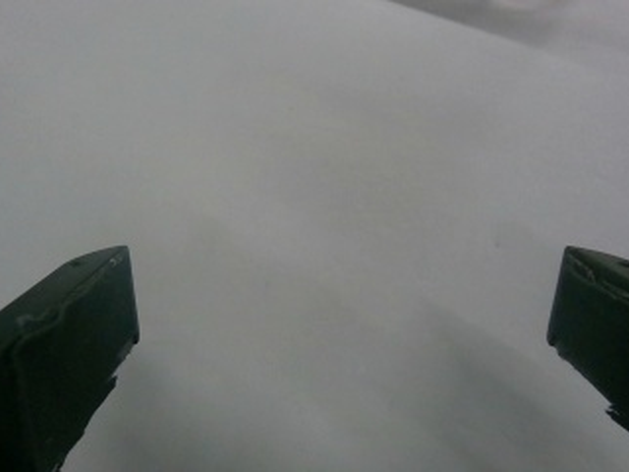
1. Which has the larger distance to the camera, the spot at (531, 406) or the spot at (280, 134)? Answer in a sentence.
The spot at (280, 134) is the farther one.
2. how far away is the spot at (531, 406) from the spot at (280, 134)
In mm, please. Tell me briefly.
About 121 mm, straight-line.
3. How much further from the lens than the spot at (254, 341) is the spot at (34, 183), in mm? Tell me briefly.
31 mm.
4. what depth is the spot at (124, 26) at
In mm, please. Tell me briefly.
About 199 mm from the camera.
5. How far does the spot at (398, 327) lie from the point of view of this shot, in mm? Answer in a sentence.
Its depth is about 129 mm.
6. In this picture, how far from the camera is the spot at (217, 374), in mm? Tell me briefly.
127 mm from the camera.
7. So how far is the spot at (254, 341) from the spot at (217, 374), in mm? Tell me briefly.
About 15 mm apart.
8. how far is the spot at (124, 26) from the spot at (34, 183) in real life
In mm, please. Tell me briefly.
About 90 mm, straight-line.
